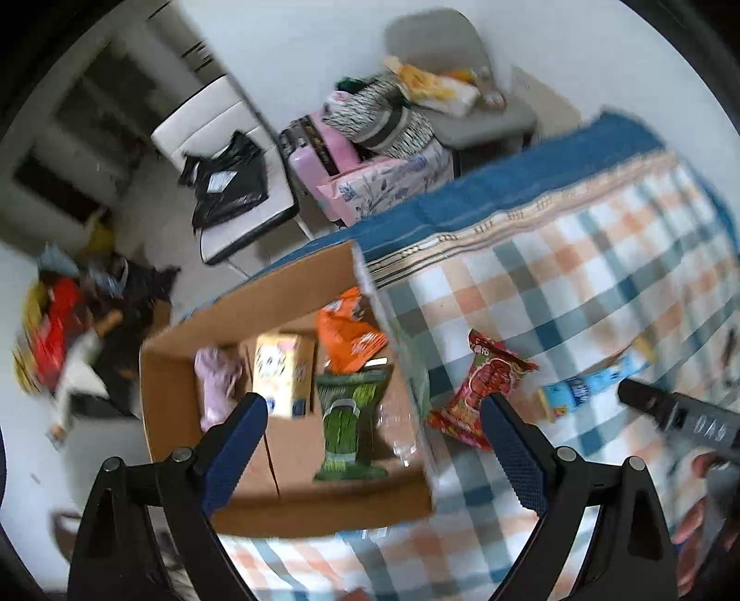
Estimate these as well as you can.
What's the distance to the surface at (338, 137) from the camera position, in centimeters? 84.2 centimeters.
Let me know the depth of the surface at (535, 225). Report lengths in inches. 12.5 inches.
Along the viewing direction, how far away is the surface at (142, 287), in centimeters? 136.4 centimeters.
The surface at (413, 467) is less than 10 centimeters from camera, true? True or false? False.
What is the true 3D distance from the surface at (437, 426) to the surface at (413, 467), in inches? 2.2 inches.
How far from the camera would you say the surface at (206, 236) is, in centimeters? 95.2 centimeters.
